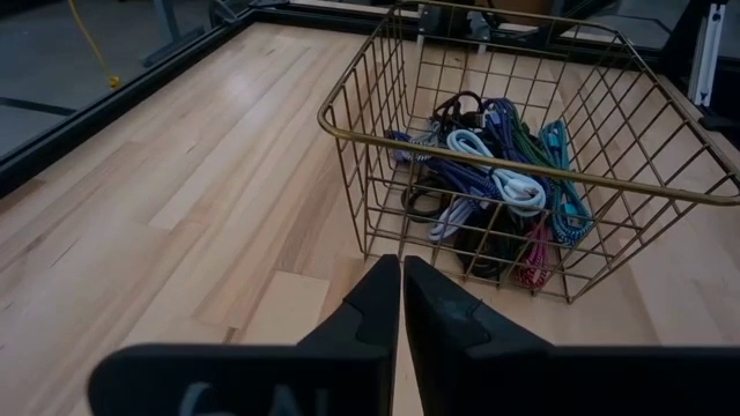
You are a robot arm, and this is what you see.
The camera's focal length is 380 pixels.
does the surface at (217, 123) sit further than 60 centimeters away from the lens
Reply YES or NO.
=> NO.
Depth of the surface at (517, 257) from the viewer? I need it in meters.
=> It's about 0.270 meters away.
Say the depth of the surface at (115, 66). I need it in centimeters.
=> It's about 242.6 centimeters away.
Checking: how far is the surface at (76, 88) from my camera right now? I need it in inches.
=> I'd estimate 85.9 inches.
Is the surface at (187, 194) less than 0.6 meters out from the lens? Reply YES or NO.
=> YES.
